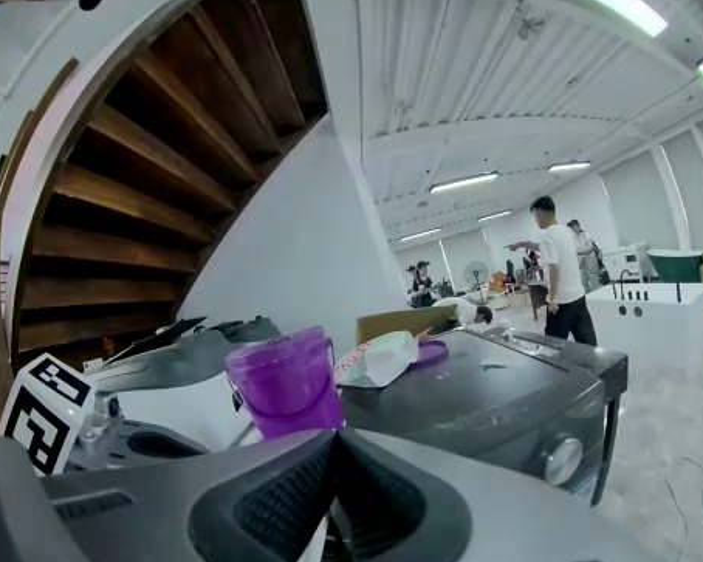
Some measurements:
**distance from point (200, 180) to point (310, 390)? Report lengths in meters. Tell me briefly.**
1.49 m

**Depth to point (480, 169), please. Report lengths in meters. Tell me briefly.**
The depth is 3.48 m.

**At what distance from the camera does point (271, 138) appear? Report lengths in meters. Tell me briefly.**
Roughly 1.49 m.

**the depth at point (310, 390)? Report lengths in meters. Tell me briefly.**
Around 0.29 m.

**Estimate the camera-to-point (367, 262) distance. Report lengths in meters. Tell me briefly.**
Maybe 1.72 m.

